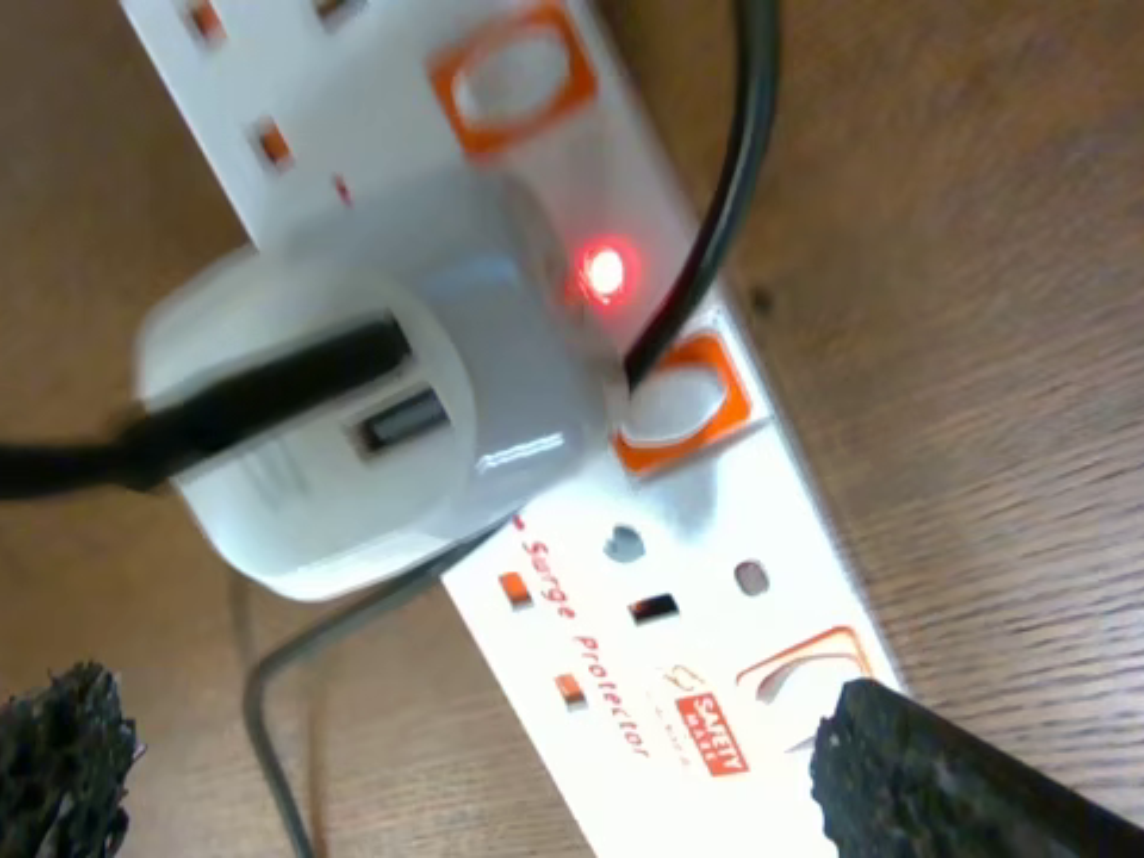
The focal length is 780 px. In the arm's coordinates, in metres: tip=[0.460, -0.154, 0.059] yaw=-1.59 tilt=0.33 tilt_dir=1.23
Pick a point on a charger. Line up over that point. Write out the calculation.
Charger: pixel (401, 465)
Where the gripper would land: (558, 556)
Offset right in the image ≈ -0.013 m
Offset up in the image ≈ 0.027 m
Image right, in the arm's axes = (cos(yaw), sin(yaw)) = (cos(-1.59), sin(-1.59)) = (-0.019, -1.000)
Image up, in the arm's axes = (-sin(yaw), cos(yaw)) = (1.000, -0.019)
Move = offset right * image right + offset up * image up = -0.013 * (-0.019, -1.000) + 0.027 * (1.000, -0.019) = (0.027, 0.012) m
Goal = tip + move = (0.460, -0.154) + (0.027, 0.012) = (0.487, -0.142) m
Distance to move = sqrt(0.027^2 + 0.012^2) = 0.030 m
Already lined up (within 0.02 m)? 0.030 >= 0.02, so no
